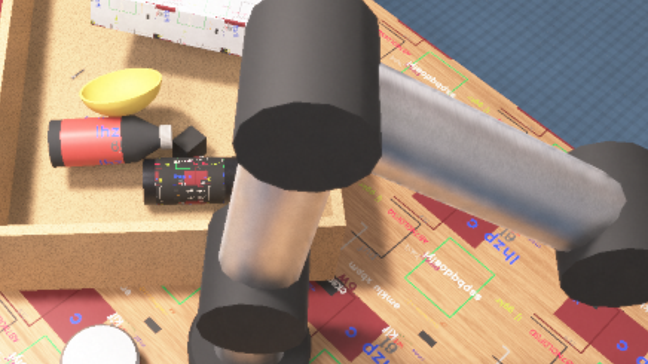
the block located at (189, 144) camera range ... 115.6 centimeters
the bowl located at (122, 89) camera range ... 115.0 centimeters
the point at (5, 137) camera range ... 109.5 centimeters
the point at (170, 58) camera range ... 128.2 centimeters
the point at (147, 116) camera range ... 121.9 centimeters
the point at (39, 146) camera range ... 117.3 centimeters
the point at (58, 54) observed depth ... 126.5 centimeters
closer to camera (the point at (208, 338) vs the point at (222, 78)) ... the point at (208, 338)
